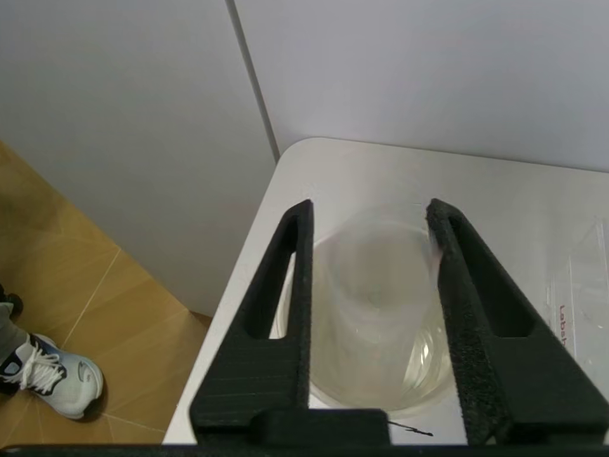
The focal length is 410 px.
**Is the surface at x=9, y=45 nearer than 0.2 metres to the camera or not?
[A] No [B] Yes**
A

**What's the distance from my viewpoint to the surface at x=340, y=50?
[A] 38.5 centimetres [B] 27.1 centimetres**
B

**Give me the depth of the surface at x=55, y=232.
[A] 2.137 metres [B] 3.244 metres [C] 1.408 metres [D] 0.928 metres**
C

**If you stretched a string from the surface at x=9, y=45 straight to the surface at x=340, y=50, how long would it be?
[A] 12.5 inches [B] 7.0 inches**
A

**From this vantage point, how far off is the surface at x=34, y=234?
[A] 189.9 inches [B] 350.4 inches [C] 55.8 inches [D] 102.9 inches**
C

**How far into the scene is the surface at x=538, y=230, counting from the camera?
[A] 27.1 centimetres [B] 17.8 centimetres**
A

